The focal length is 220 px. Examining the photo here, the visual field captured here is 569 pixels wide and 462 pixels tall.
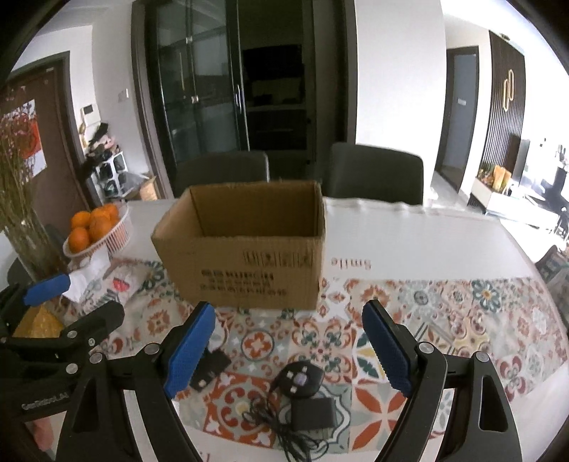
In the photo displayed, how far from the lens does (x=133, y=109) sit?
3.826 ft

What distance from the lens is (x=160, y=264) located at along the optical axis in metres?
0.439

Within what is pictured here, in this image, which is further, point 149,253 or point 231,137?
point 231,137

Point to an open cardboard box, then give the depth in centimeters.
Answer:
(245, 256), 26.5 centimeters

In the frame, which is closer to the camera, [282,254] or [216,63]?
[282,254]

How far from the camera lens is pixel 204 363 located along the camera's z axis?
9.81 inches

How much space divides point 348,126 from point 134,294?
4.407 feet

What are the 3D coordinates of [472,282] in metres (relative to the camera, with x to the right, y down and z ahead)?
(0.400, 0.082, 0.344)

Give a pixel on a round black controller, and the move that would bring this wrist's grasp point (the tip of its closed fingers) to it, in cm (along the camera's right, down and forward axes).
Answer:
[301,379], offset (1.5, 12.8, 10.4)

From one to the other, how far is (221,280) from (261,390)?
166mm

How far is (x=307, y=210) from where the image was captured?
383mm

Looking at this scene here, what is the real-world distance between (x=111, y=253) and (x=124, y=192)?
4.699 ft

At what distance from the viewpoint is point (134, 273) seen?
1.198 feet

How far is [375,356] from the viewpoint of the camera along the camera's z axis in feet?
0.888

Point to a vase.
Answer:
[37,252]

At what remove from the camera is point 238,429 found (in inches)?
7.84

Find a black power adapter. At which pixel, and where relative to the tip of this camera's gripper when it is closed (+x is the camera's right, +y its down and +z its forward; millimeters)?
(315, 414), offset (31, 159, 67)

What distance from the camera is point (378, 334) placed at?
90mm

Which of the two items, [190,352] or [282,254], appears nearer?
[190,352]

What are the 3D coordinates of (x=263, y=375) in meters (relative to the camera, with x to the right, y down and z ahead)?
(-0.033, 0.179, 0.262)
